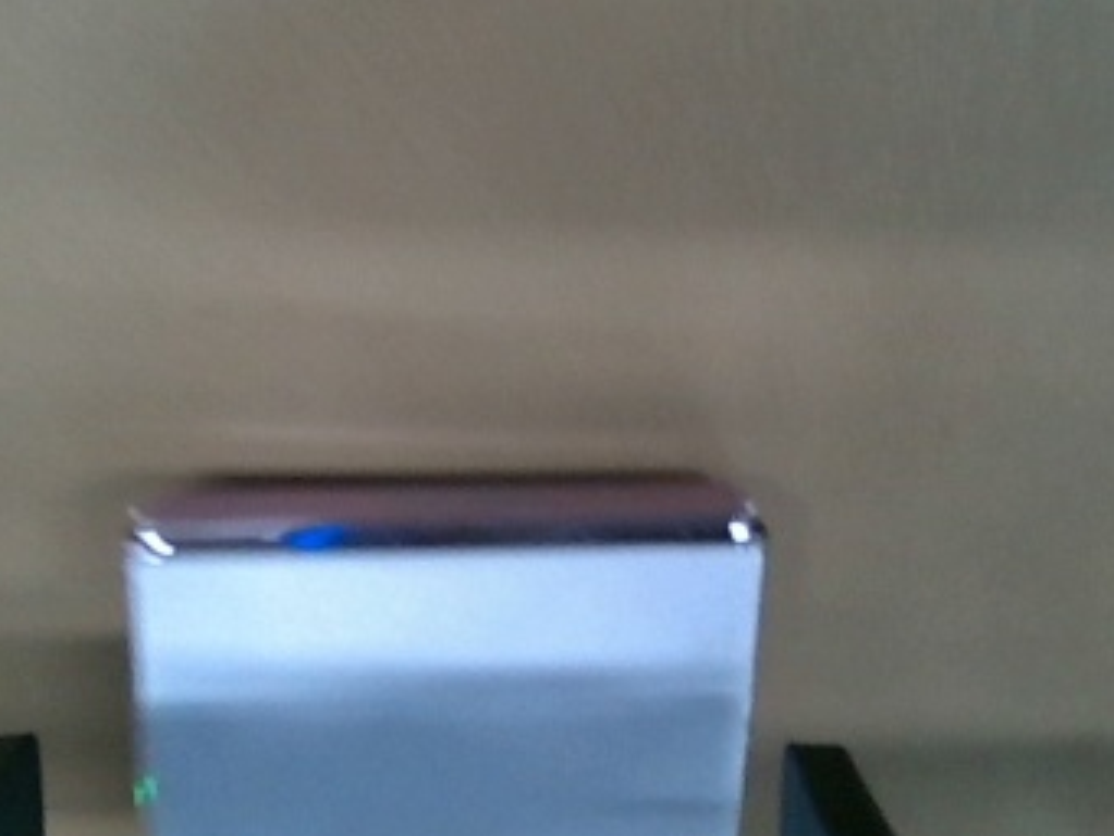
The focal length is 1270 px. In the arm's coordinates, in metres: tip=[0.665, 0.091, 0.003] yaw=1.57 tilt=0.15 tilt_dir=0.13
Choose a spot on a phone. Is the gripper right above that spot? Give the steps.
Phone: pixel (436, 785)
Going straight down, the gripper lands at: (424, 775)
Error right in the picture ≈ 0.001 m
Error up in the picture ≈ 0.002 m
Picture right, in the arm's axes = (cos(yaw), sin(yaw)) = (cos(1.57), sin(1.57)) = (0.001, 1.000)
Picture up, in the arm's axes = (-sin(yaw), cos(yaw)) = (-1.000, 0.001)
Move = error right × picture right + error up × picture up = 0.001 × (0.001, 1.000) + 0.002 × (-1.000, 0.001) = (-0.002, 0.001) m
Goal = tip + move = (0.665, 0.091) + (-0.002, 0.001) = (0.663, 0.092) m
Distance to move = √((-0.002)² + 0.001²) = 0.002 m
Lined up (within 0.02 m)? 0.002 < 0.02, so yes
